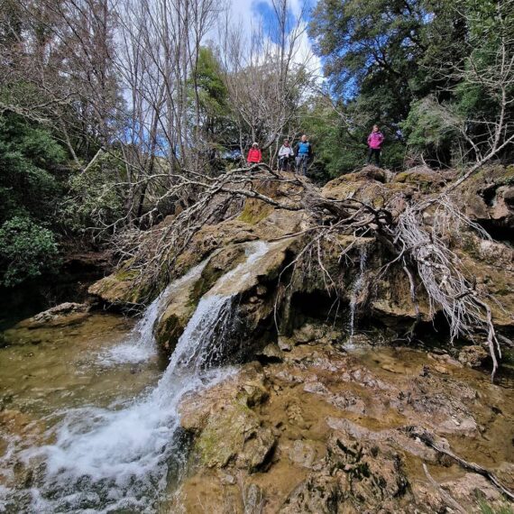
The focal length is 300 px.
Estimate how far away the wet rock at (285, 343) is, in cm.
450.4
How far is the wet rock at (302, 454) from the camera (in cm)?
276.2
